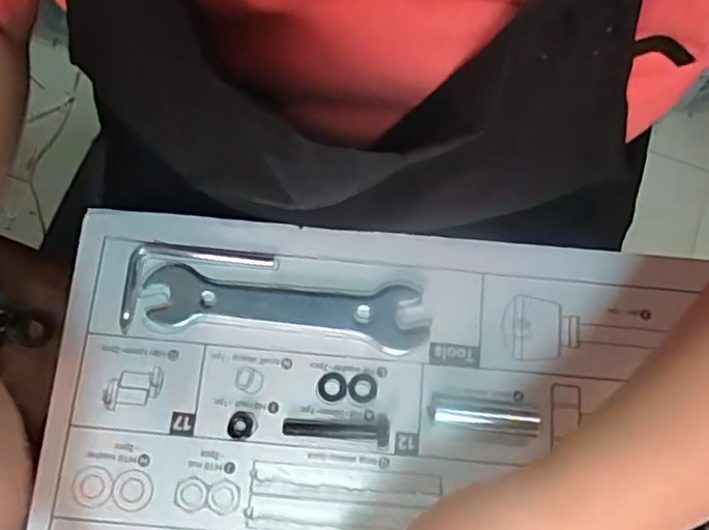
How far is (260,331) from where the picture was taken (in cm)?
35.1

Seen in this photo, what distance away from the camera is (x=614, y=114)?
244 millimetres

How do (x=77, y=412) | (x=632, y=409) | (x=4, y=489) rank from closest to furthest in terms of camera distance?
(x=4, y=489) → (x=632, y=409) → (x=77, y=412)

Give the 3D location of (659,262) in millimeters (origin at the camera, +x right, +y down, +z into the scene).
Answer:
(173, -1, 367)

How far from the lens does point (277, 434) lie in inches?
13.44

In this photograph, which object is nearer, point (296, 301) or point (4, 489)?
point (4, 489)

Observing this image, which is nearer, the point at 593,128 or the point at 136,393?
the point at 593,128

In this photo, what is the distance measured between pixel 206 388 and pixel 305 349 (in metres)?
0.06

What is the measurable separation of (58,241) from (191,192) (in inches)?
6.15

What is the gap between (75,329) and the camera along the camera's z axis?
1.154ft

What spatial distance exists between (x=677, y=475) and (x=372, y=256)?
0.18 m

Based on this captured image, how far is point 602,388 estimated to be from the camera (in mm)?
351

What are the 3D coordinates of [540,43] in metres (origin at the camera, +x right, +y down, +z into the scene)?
(0.061, -0.073, 0.212)

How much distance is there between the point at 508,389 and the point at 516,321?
1.52 inches

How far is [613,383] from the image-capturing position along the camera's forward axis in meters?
0.35

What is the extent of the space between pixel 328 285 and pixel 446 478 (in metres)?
0.12

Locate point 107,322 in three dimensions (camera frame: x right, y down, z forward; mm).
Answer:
(-135, 31, 352)

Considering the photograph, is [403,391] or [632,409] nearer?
[632,409]

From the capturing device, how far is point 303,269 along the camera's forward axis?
0.36 meters

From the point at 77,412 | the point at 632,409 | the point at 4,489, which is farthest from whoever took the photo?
the point at 77,412

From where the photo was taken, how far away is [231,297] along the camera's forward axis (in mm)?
354

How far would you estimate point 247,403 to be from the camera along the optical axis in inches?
13.60
